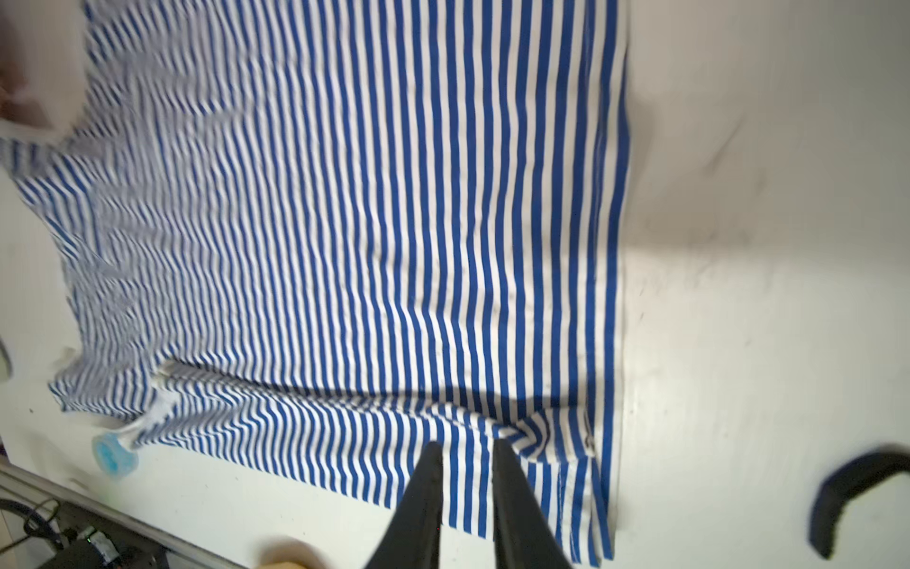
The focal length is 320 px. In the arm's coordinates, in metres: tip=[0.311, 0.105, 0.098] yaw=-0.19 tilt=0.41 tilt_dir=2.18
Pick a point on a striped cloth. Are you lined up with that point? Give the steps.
Striped cloth: pixel (327, 198)
Where the gripper would land: (506, 345)
Gap right in the picture ≈ -0.110 m
Gap up in the picture ≈ 0.077 m
Picture right, in the arm's axes = (cos(yaw), sin(yaw)) = (cos(-0.19), sin(-0.19)) = (0.982, -0.189)
Picture up, in the arm's axes = (-sin(yaw), cos(yaw)) = (0.189, 0.982)
Move = gap right × picture right + gap up × picture up = -0.110 × (0.982, -0.189) + 0.077 × (0.189, 0.982) = (-0.093, 0.096) m
Goal = tip + move = (0.311, 0.105) + (-0.093, 0.096) = (0.218, 0.201) m
Distance to move = √((-0.093)² + 0.096²) = 0.134 m
Lined up (within 0.02 m)? 0.134 ≥ 0.02, so no
